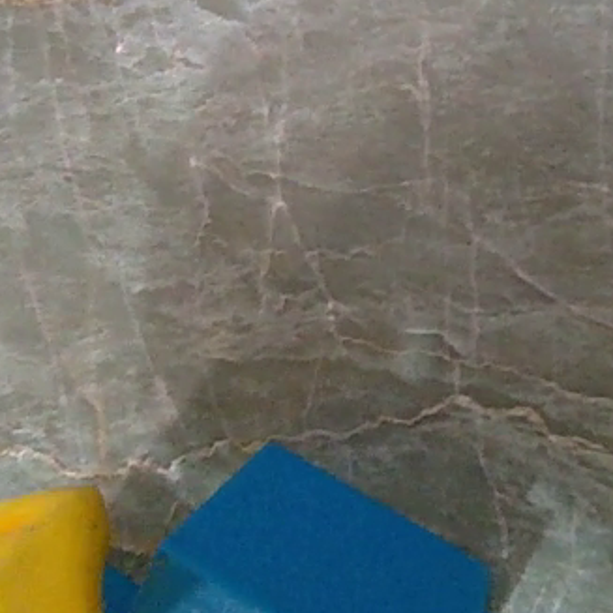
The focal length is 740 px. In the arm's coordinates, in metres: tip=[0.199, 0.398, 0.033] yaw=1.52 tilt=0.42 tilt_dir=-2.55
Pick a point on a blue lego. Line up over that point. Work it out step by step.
Blue lego: pixel (295, 593)
Going straight down, the gripper lands at: (441, 477)
Gap right in the picture ≈ -0.012 m
Gap up in the picture ≈ -0.004 m
Picture right, in the arm's axes = (cos(yaw), sin(yaw)) = (cos(1.52), sin(1.52)) = (0.051, 0.999)
Picture up, in the arm's axes = (-sin(yaw), cos(yaw)) = (-0.999, 0.051)
Move = gap right × picture right + gap up × picture up = -0.012 × (0.051, 0.999) + (-0.004) × (-0.999, 0.051) = (0.003, -0.012) m
New position = tip + move = (0.199, 0.398) + (0.003, -0.012) = (0.202, 0.386) m
Length of the move = √(0.003² + (-0.012)²) = 0.012 m
Lined up before moving (within 0.02 m)? 0.012 < 0.02, so yes
